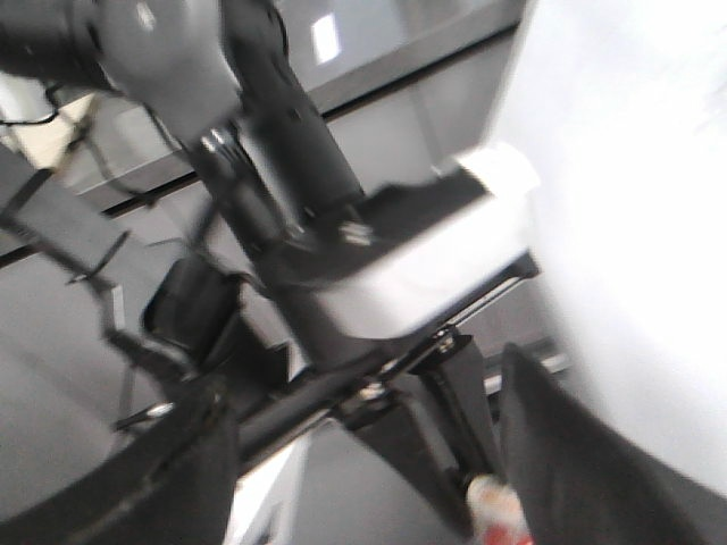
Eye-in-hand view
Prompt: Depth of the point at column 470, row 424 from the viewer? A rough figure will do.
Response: about 9 inches

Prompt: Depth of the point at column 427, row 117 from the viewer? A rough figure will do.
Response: about 32 inches

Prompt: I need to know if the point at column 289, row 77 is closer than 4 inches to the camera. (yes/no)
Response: no

